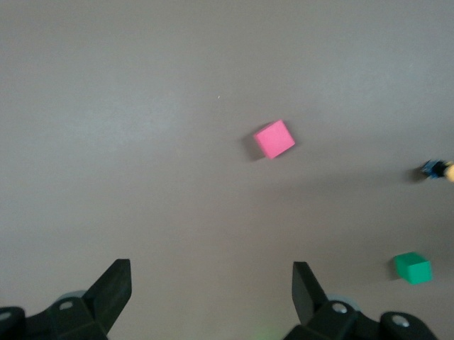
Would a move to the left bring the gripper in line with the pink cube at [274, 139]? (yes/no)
no
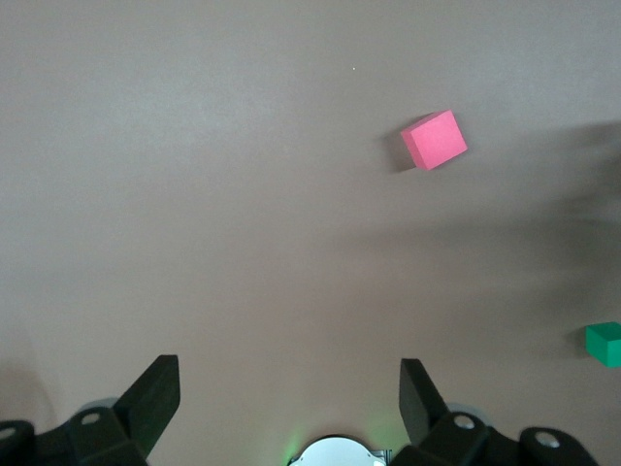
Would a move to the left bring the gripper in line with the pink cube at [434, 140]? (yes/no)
no
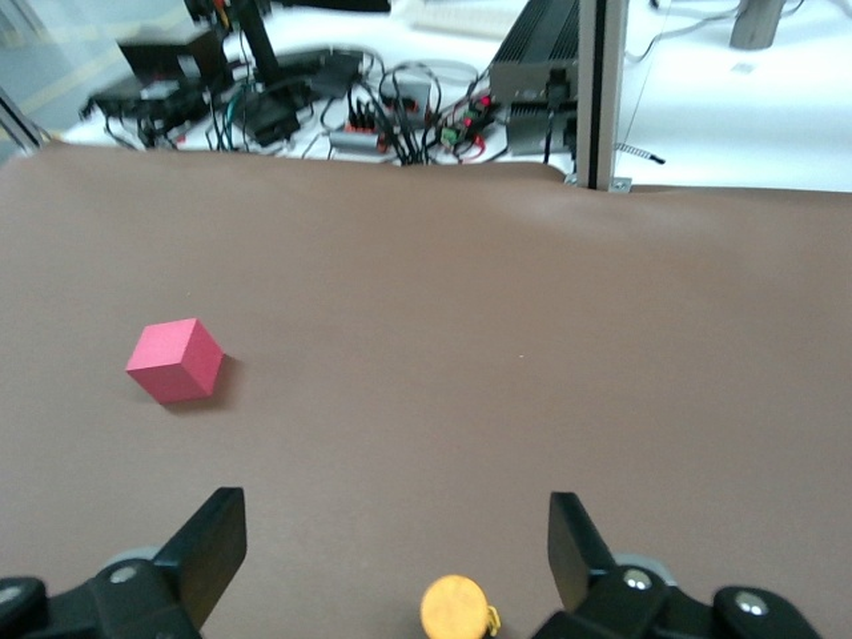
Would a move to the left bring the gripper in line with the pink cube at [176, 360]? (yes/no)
yes
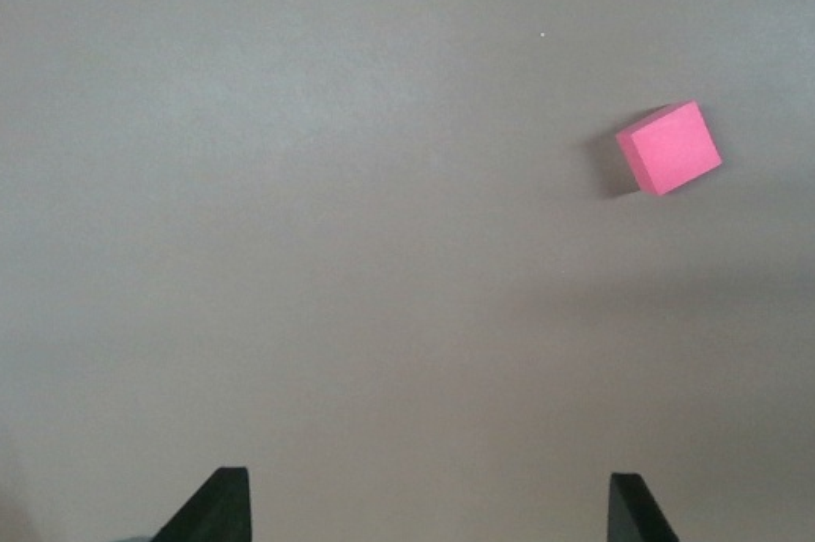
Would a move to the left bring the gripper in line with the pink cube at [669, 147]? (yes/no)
no
